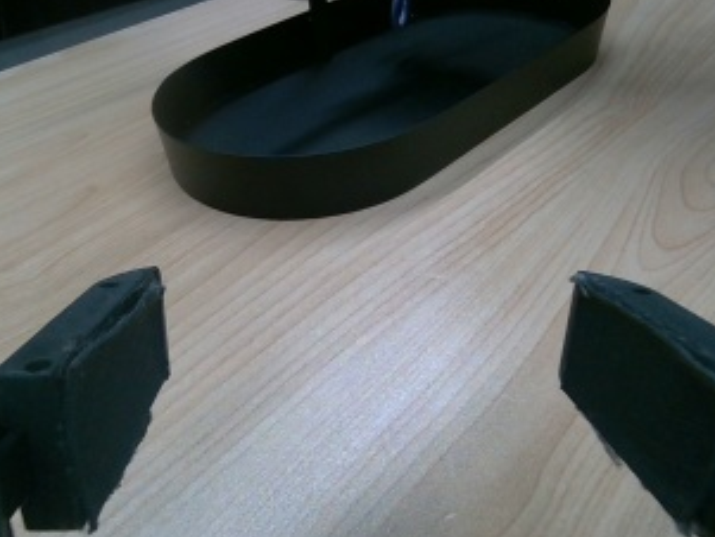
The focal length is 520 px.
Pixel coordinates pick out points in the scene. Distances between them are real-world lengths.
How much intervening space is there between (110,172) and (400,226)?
15.7 cm

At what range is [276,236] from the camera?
214 millimetres

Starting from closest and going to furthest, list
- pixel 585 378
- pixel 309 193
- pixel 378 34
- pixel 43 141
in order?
1. pixel 585 378
2. pixel 309 193
3. pixel 43 141
4. pixel 378 34

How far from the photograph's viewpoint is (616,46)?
33.9 cm

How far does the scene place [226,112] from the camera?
30.0 cm

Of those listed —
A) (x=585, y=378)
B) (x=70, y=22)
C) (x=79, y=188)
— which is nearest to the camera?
(x=585, y=378)

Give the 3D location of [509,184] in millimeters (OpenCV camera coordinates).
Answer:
(66, -37, 233)

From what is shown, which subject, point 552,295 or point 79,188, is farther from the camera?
point 79,188

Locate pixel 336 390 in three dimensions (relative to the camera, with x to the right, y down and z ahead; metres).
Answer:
(-0.007, 0.037, 0.157)

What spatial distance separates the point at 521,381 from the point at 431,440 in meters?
0.034

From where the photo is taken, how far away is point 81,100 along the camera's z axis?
331 millimetres

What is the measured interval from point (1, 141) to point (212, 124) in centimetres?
13.4

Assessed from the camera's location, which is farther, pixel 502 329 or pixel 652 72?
pixel 652 72

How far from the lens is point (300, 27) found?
334mm

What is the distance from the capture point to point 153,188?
0.808 ft

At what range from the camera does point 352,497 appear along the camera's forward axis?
0.133 meters

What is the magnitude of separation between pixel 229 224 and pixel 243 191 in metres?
0.016

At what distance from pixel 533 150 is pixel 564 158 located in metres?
0.014

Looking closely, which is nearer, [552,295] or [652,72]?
[552,295]

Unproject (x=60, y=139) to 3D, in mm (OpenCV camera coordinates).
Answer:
(-177, -77, 292)

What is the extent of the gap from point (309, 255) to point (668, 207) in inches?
5.66

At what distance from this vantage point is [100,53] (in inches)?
15.70

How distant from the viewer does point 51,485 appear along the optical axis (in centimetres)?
6.3
